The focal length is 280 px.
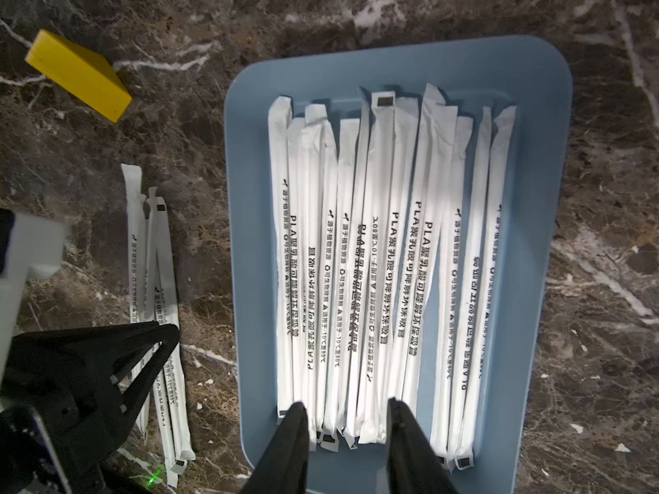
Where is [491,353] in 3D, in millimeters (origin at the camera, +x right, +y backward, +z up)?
(113, -186, -69)

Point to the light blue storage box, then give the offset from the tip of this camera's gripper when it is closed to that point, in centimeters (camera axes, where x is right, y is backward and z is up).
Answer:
[424, 64], offset (4.6, -5.8, 14.6)

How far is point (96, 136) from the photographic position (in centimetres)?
26.5

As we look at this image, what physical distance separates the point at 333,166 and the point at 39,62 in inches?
9.01

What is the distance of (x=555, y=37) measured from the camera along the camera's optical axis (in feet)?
0.512

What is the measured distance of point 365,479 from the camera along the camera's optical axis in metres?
0.203

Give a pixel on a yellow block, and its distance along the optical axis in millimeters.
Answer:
[76,75], 226 millimeters

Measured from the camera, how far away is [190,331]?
26.6 cm

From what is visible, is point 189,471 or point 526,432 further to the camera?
point 189,471

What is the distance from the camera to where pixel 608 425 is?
0.173 m

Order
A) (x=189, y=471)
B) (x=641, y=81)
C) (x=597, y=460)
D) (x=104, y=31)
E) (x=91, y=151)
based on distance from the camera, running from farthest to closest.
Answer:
1. (x=189, y=471)
2. (x=91, y=151)
3. (x=104, y=31)
4. (x=597, y=460)
5. (x=641, y=81)

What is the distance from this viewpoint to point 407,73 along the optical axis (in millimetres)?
160

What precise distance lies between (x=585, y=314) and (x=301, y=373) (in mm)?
203

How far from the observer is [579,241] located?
0.541 ft

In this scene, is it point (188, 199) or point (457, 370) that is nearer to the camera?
point (457, 370)

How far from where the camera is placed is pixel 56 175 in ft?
0.937

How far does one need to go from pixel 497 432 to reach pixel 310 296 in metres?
0.156

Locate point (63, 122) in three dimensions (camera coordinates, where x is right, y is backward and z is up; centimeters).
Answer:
(-24.5, -27.4, 10.8)

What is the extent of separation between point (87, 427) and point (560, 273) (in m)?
0.285

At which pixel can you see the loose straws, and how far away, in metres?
(154, 278), 0.262 metres

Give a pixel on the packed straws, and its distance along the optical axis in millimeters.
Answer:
(381, 257), 191 millimeters
